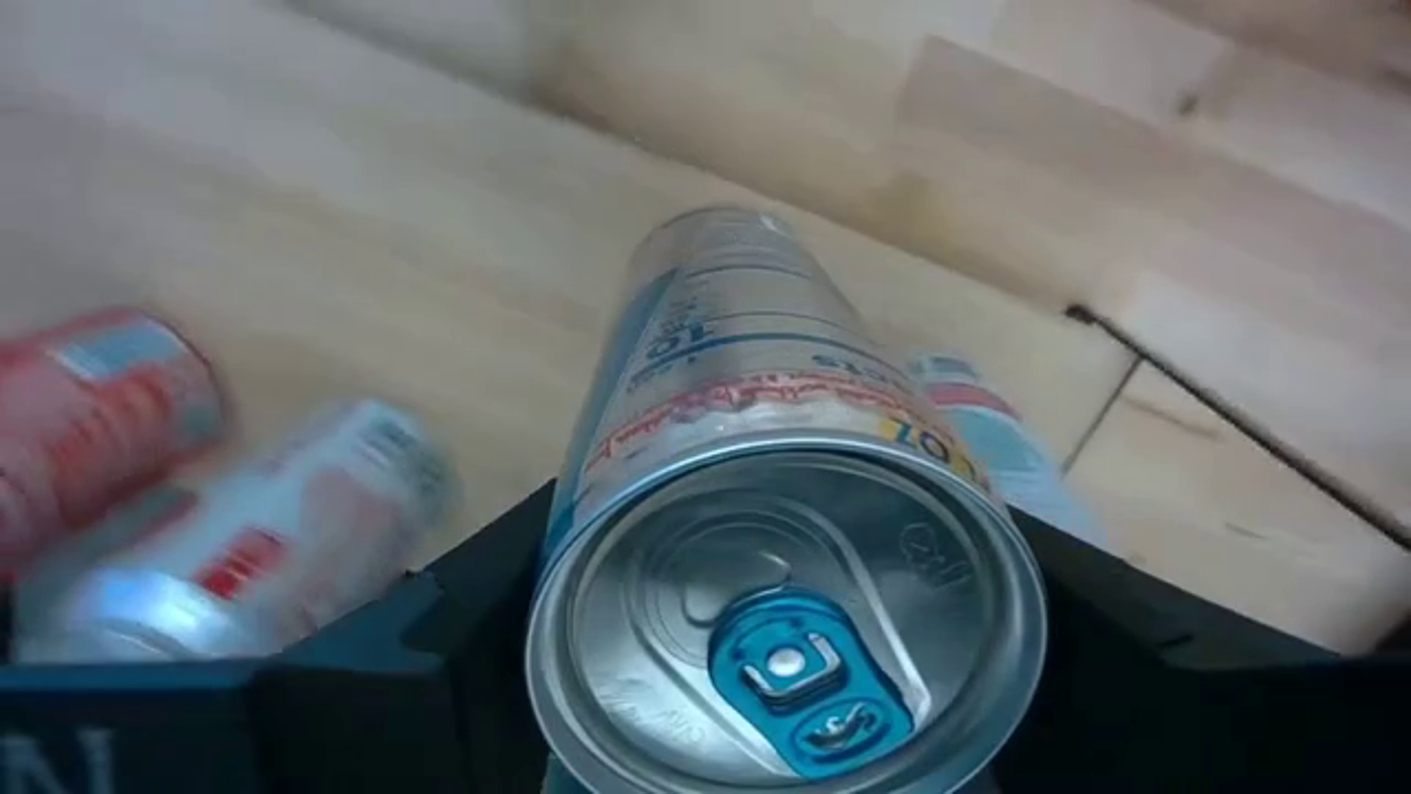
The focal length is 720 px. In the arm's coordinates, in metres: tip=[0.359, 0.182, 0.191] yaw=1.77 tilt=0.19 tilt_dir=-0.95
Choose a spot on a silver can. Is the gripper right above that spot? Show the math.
Silver can: pixel (785, 625)
Spot straight below the gripper: (765, 519)
Error right in the picture ~ 0.005 m
Error up in the picture ~ 0.015 m, ignoring height (the point only appears below the landing spot because of the viewpoint)
Picture right, in the arm's axes = (cos(yaw), sin(yaw)) = (cos(1.77), sin(1.77)) = (-0.198, 0.980)
Picture up, in the arm's axes = (-sin(yaw), cos(yaw)) = (-0.980, -0.198)
Move = error right * picture right + error up * picture up = 0.005 * (-0.198, 0.980) + 0.015 * (-0.980, -0.198) = (-0.016, 0.002) m
Goal = tip + move = (0.359, 0.182) + (-0.016, 0.002) = (0.343, 0.184) m
Length of the move = sqrt((-0.016)**2 + 0.002**2) = 0.016 m
Lined up (within 0.02 m)? 0.016 < 0.02, so yes
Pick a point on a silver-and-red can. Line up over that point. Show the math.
Silver-and-red can: pixel (111, 389)
Spot straight below the gripper: (765, 519)
Error right in the picture ~ -0.220 m
Error up in the picture ~ -0.032 m, ignoring height (the point only appears above the landing spot because of the viewpoint)
Picture right, in the arm's axes = (cos(yaw), sin(yaw)) = (cos(1.77), sin(1.77)) = (-0.198, 0.980)
Picture up, in the arm's axes = (-sin(yaw), cos(yaw)) = (-0.980, -0.198)
Move = error right * picture right + error up * picture up = -0.220 * (-0.198, 0.980) + (-0.032) * (-0.980, -0.198) = (0.075, -0.209) m
Goal = tip + move = (0.359, 0.182) + (0.075, -0.209) = (0.434, -0.027) m
Length of the move = sqrt(0.075**2 + (-0.209)**2) = 0.222 m
Lined up before the move (within 0.02 m)? 0.222 >= 0.02, so no
